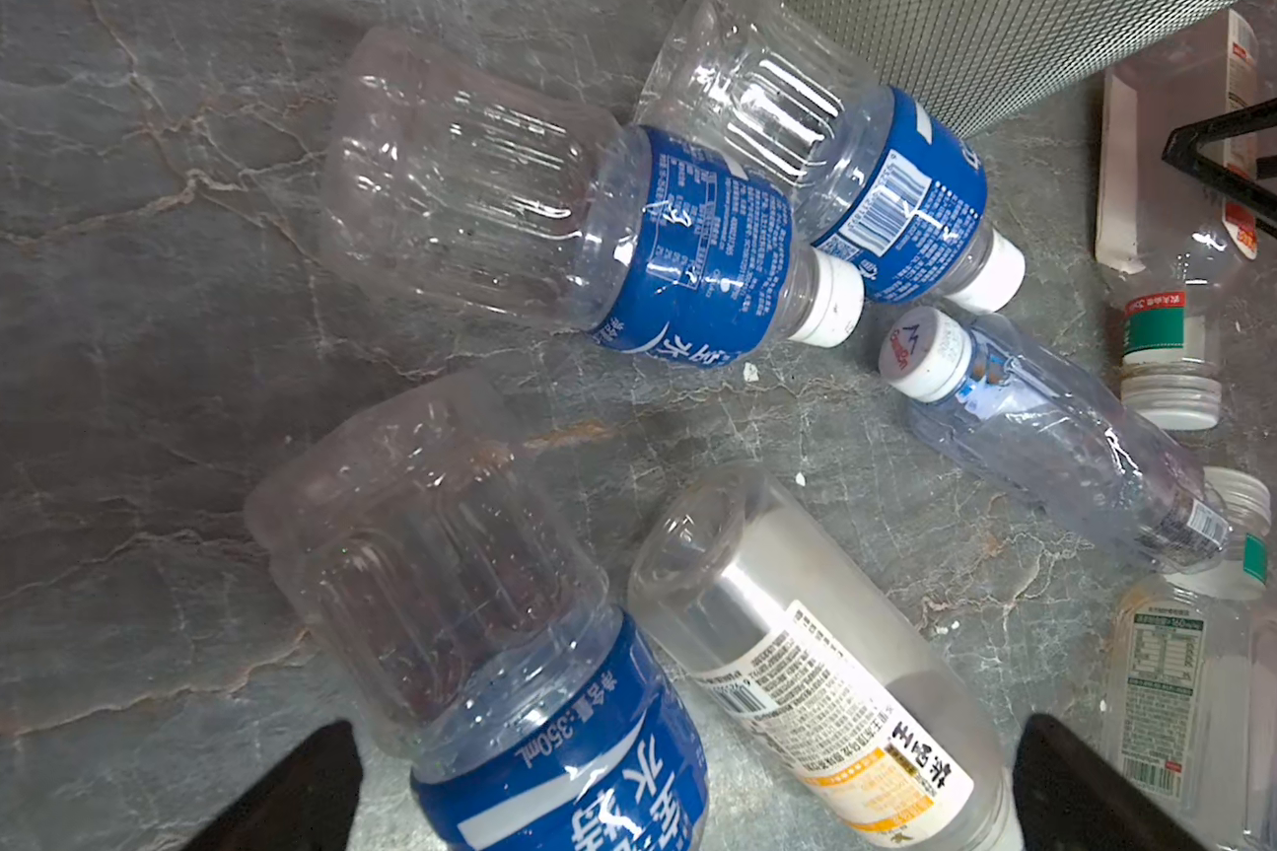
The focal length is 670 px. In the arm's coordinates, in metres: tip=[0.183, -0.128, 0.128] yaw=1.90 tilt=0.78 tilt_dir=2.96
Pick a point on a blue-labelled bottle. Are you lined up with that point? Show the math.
Blue-labelled bottle: at (433, 572)
Spot straight below the gripper: (559, 673)
Offset right in the image: about -0.027 m
Offset up in the image: about 0.022 m
Image right, in the arm's axes = (cos(yaw), sin(yaw)) = (cos(1.90), sin(1.90)) = (-0.323, 0.946)
Image up, in the arm's axes = (-sin(yaw), cos(yaw)) = (-0.946, -0.323)
Move = offset right * image right + offset up * image up = -0.027 * (-0.323, 0.946) + 0.022 * (-0.946, -0.323) = (-0.012, -0.033) m
Target = tip + move = (0.183, -0.128) + (-0.012, -0.033) = (0.171, -0.161) m
Length of the move = sqrt((-0.012)^2 + (-0.033)^2) = 0.035 m
Lined up (within 0.02 m)? 0.035 >= 0.02, so no
